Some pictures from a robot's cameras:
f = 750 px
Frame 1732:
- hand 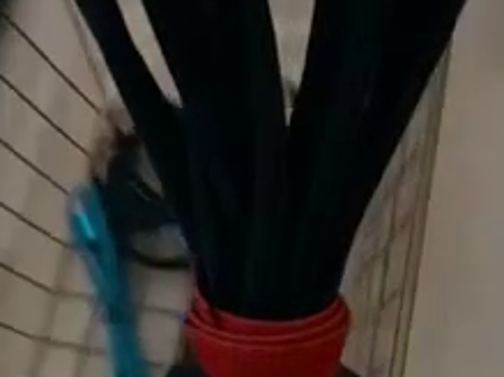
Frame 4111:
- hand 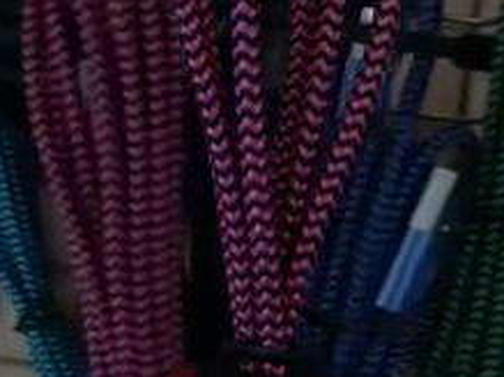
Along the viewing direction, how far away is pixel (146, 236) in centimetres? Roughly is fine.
approx. 13 cm

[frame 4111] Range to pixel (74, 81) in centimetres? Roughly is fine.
approx. 14 cm

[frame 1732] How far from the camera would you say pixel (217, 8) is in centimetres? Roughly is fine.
approx. 8 cm

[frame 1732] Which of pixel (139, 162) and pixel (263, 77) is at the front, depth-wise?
pixel (263, 77)

